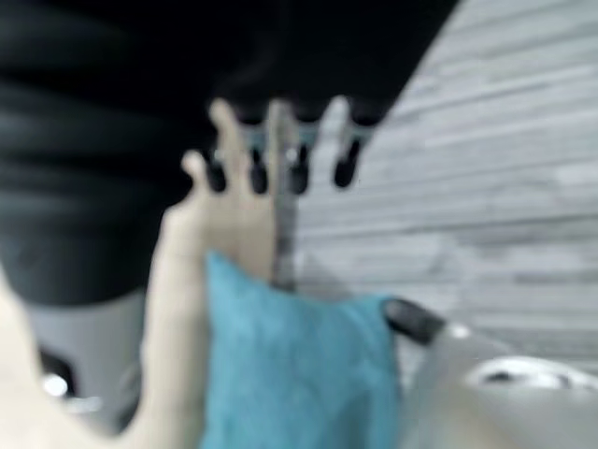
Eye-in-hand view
For point (534, 139) and point (90, 193), how much farther from the camera is the first? (Unit: centimetres) Round it. 47 cm.
Is it point (349, 176) or point (119, 356) that's closer to the camera? Point (119, 356).
What depth does the camera see point (519, 411) at? (Unit: centimetres) Round it. 11 cm.
Does point (220, 157) or point (461, 54) sit farther from the camera? Point (461, 54).
